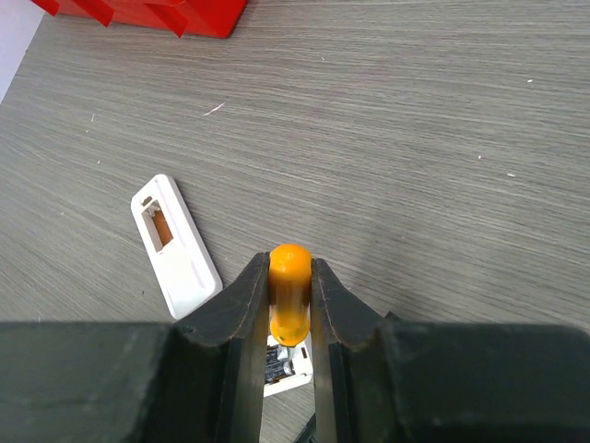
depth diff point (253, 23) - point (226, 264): 5.6 cm.
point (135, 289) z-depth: 32.9 cm.
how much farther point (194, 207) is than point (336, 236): 6.5 cm.
